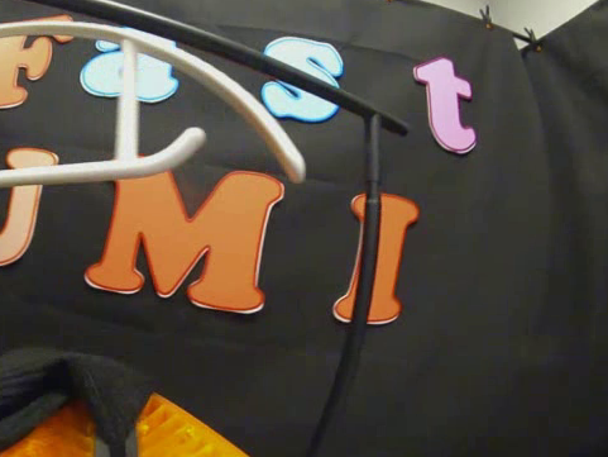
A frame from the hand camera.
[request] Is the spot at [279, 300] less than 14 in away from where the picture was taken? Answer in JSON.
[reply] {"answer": false}
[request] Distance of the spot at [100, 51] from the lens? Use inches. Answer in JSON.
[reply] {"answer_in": 31.5}
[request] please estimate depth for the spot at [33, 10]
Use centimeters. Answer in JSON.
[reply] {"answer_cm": 74.1}
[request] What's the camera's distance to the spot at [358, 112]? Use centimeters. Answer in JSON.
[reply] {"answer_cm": 38.8}
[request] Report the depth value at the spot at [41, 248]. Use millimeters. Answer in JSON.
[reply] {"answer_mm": 689}
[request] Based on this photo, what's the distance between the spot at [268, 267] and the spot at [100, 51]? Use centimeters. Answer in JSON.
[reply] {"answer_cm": 69.5}
